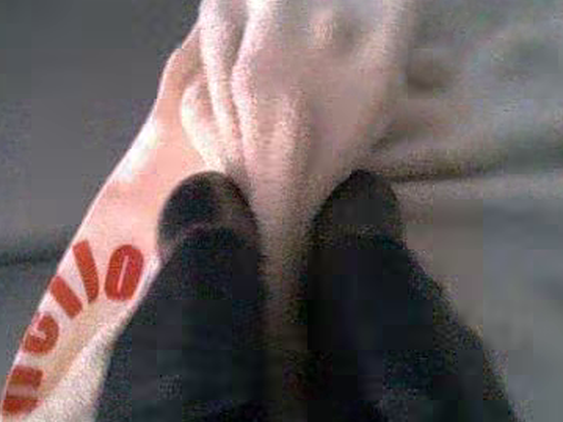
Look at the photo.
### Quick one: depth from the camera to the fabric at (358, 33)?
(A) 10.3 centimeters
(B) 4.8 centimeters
A

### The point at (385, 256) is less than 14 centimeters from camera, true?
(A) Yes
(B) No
A

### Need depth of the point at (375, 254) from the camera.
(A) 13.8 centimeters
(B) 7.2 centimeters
B

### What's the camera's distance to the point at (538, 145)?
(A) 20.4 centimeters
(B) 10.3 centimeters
B

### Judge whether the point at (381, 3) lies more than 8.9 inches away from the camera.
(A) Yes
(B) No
B

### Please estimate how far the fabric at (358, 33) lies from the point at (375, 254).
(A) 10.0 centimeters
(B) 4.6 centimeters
B

